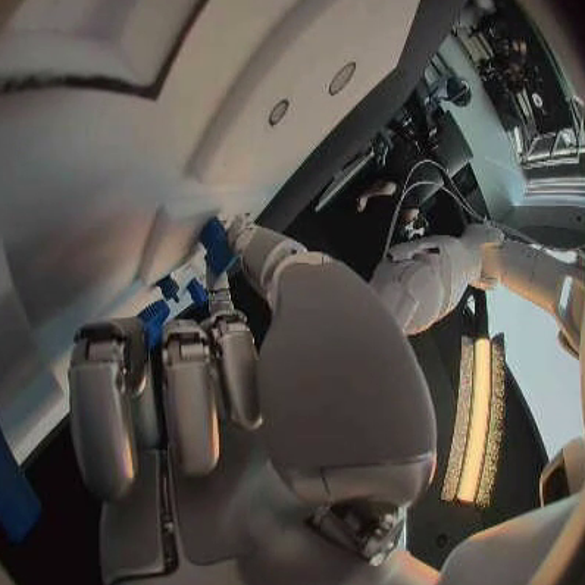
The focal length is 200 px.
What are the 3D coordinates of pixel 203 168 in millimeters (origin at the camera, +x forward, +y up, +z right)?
(75, 45, -38)

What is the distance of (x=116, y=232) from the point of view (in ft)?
0.199

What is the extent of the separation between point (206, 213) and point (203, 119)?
0.177 ft

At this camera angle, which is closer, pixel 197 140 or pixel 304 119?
pixel 197 140

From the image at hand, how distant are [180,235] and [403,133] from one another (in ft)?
2.145

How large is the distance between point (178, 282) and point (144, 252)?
0.309ft

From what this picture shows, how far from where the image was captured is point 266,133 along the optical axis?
0.090 meters

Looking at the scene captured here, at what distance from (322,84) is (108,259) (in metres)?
0.131

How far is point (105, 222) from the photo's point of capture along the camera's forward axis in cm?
5.1

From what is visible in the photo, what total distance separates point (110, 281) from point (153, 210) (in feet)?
0.133

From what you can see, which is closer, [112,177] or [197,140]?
[112,177]

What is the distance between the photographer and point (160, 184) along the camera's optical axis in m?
0.067

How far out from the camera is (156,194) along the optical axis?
6.9 centimetres

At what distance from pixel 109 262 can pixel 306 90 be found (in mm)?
119

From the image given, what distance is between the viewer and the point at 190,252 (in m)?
0.129

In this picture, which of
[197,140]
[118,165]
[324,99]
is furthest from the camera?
[324,99]

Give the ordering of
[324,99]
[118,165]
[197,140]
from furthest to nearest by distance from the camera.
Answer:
[324,99] > [197,140] > [118,165]

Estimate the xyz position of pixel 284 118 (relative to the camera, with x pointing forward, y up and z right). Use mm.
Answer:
(90, 74, -2)

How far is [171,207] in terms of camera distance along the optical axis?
0.080 m

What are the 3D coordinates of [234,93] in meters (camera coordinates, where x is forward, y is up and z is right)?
(0.060, 0.063, -0.021)

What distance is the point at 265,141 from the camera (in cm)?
9.7

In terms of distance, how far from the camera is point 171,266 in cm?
11.6
